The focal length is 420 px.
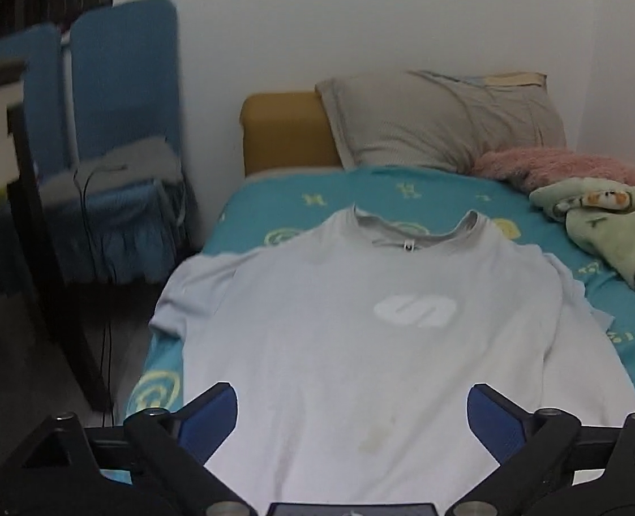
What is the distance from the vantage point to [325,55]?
1.146 m

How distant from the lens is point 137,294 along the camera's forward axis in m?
1.289

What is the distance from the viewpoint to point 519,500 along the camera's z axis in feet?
0.190

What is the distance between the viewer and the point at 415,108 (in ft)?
3.346

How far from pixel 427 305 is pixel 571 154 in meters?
0.623

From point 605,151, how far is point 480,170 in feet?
1.727

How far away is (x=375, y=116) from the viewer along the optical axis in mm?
1023

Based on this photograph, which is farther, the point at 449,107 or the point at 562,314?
the point at 449,107

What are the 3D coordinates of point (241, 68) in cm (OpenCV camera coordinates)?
(-23.5, -56.9, 116.8)

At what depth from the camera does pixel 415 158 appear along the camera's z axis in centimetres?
100.4

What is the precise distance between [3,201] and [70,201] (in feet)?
0.798

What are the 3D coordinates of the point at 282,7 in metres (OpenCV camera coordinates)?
(-0.117, -0.738, 1.083)

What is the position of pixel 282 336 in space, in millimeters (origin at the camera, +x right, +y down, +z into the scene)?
(-39, 86, 459)

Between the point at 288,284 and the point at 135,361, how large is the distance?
72.1 centimetres

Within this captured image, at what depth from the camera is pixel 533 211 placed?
0.849 meters

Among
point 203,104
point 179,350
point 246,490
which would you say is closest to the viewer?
point 246,490

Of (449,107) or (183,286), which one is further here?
(449,107)

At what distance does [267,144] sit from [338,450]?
94.0 centimetres

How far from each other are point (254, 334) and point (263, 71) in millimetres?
960

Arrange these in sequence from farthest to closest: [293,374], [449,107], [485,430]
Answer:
[449,107] > [293,374] > [485,430]

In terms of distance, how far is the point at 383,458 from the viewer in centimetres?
31.5

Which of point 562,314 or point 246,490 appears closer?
point 246,490

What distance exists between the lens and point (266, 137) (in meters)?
1.119
